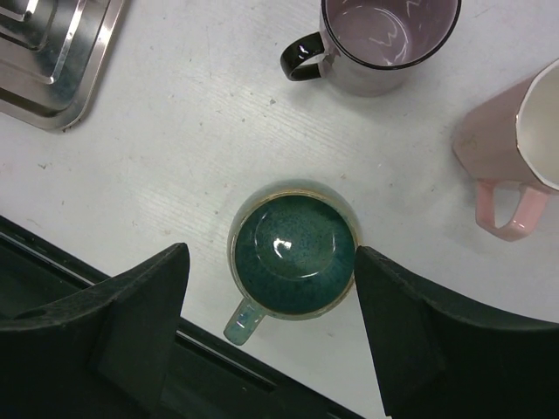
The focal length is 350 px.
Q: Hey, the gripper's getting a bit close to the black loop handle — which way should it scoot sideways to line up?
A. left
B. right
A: B.
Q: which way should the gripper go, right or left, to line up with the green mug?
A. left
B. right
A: B.
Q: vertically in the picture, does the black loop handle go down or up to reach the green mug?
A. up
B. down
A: B.
